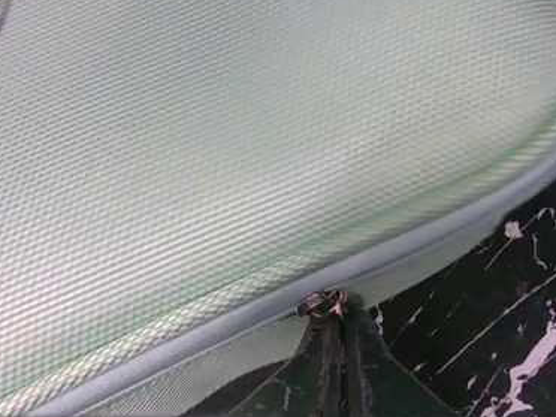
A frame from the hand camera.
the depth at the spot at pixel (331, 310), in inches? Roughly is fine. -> 5 inches.
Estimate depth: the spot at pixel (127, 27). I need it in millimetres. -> 156 millimetres.
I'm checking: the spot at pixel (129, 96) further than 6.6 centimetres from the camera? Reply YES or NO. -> YES.
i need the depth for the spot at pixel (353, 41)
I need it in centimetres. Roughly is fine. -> 14 centimetres.
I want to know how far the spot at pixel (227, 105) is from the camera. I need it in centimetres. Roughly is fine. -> 14 centimetres.
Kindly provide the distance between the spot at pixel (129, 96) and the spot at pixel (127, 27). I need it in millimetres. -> 19 millimetres.
